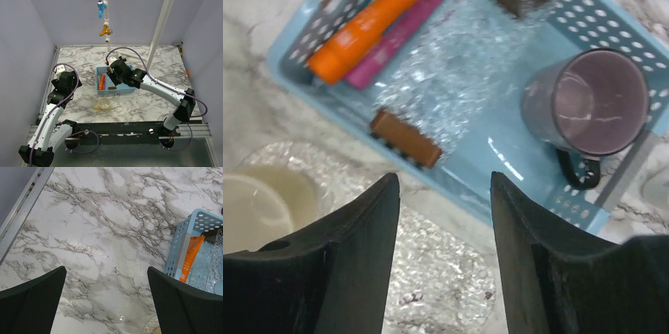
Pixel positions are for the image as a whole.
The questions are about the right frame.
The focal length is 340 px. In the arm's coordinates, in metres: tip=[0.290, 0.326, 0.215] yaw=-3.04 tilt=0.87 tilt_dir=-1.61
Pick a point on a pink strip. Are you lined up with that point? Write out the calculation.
Pink strip: pixel (410, 24)
Where the gripper would land if lowered vertically: (428, 161)
Offset right in the picture ≈ -0.010 m
Offset up in the picture ≈ 0.125 m
Picture right, in the arm's axes = (cos(yaw), sin(yaw)) = (cos(-3.04), sin(-3.04)) = (-0.995, -0.101)
Picture up, in the arm's axes = (-sin(yaw), cos(yaw)) = (0.101, -0.995)
Move = offset right · picture right + offset up · picture up = -0.010 · (-0.995, -0.101) + 0.125 · (0.101, -0.995) = (0.023, -0.123) m
Goal = tip + move = (0.290, 0.326) + (0.023, -0.123) = (0.313, 0.203) m
Distance to move = √(0.023² + (-0.123)²) = 0.125 m
Lined up (within 0.02 m)? 0.125 ≥ 0.02, so no
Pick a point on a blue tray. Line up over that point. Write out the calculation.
Blue tray: pixel (295, 65)
Where the gripper would land if lowered vertically: (428, 161)
Offset right in the picture ≈ -0.104 m
Offset up in the picture ≈ 0.078 m
Picture right, in the arm's axes = (cos(yaw), sin(yaw)) = (cos(-3.04), sin(-3.04)) = (-0.995, -0.101)
Picture up, in the arm's axes = (-sin(yaw), cos(yaw)) = (0.101, -0.995)
Move = offset right · picture right + offset up · picture up = -0.104 · (-0.995, -0.101) + 0.078 · (0.101, -0.995) = (0.111, -0.067) m
Goal = tip + move = (0.290, 0.326) + (0.111, -0.067) = (0.401, 0.259) m
Distance to move = √(0.111² + (-0.067)²) = 0.130 m
Already lined up (within 0.02 m)? 0.130 ≥ 0.02, so no
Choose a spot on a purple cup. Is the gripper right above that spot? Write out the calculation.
Purple cup: pixel (584, 105)
Where the gripper would land if lowered vertically: (428, 161)
Offset right in the picture ≈ 0.171 m
Offset up in the picture ≈ 0.050 m
Picture right, in the arm's axes = (cos(yaw), sin(yaw)) = (cos(-3.04), sin(-3.04)) = (-0.995, -0.101)
Picture up, in the arm's axes = (-sin(yaw), cos(yaw)) = (0.101, -0.995)
Move = offset right · picture right + offset up · picture up = 0.171 · (-0.995, -0.101) + 0.050 · (0.101, -0.995) = (-0.165, -0.067) m
Goal = tip + move = (0.290, 0.326) + (-0.165, -0.067) = (0.125, 0.259) m
Distance to move = √((-0.165)² + (-0.067)²) = 0.178 m
Lined up (within 0.02 m)? 0.178 ≥ 0.02, so no
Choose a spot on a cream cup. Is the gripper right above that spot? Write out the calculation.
Cream cup: pixel (231, 208)
Where the gripper would land if lowered vertically: (428, 161)
Offset right in the picture ≈ -0.162 m
Offset up in the picture ≈ -0.038 m
Picture right, in the arm's axes = (cos(yaw), sin(yaw)) = (cos(-3.04), sin(-3.04)) = (-0.995, -0.101)
Picture up, in the arm's axes = (-sin(yaw), cos(yaw)) = (0.101, -0.995)
Move = offset right · picture right + offset up · picture up = -0.162 · (-0.995, -0.101) + (-0.038) · (0.101, -0.995) = (0.157, 0.054) m
Goal = tip + move = (0.290, 0.326) + (0.157, 0.054) = (0.447, 0.380) m
Distance to move = √(0.157² + 0.054²) = 0.166 m
Lined up (within 0.02 m)? 0.166 ≥ 0.02, so no
